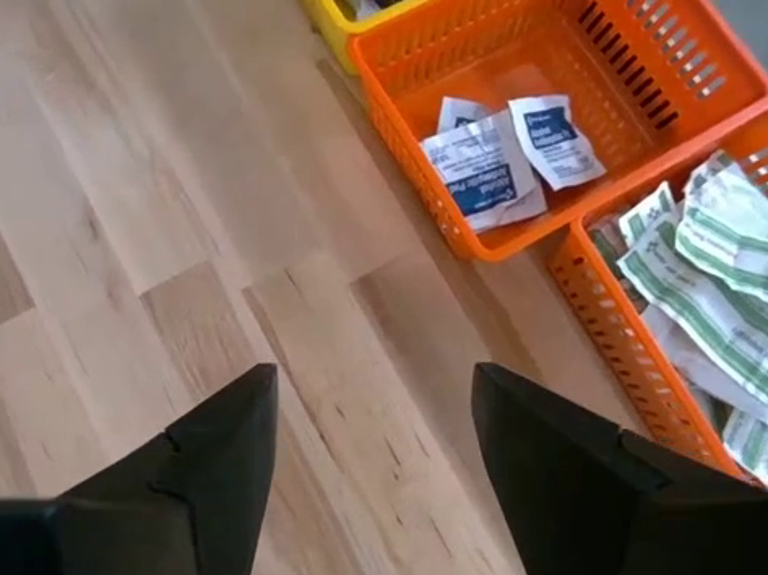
1. Choose right or left: which side of the orange tray near x=653, y=67 is the gripper on in the image?
[A] right
[B] left
[B]
2. To avoid the orange tray near x=653, y=67, does the gripper need to move down or up in the image?
[A] down
[B] up
[A]
3. To line up sideways with the green-and-white strip packet near x=762, y=447, should the gripper move to the left or to the right?
[A] left
[B] right
[B]
4. Will moving the gripper forward by 0.04 m overshoot the green-and-white strip packet near x=762, y=447 at the fingertips?
[A] No
[B] Yes
[A]
5. Does a 0.11 m forward stroke of the gripper leave the fingertips short of the orange tray near x=653, y=67?
[A] Yes
[B] No
[A]
6. Down or up in the image: which way moves the gripper toward the green-and-white strip packet near x=762, y=447?
[A] down
[B] up
[A]
